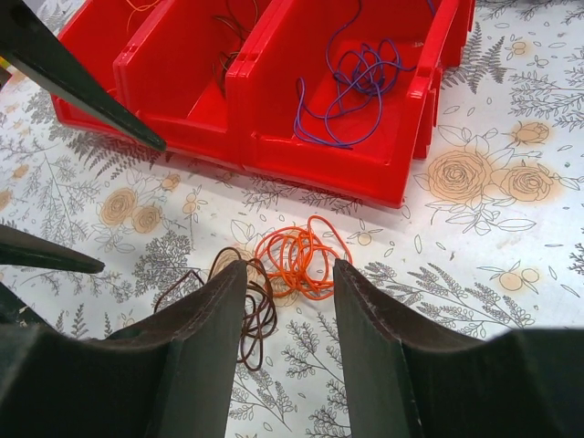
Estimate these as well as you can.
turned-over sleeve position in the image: Can't see any turned-over sleeve
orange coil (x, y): x=301, y=256
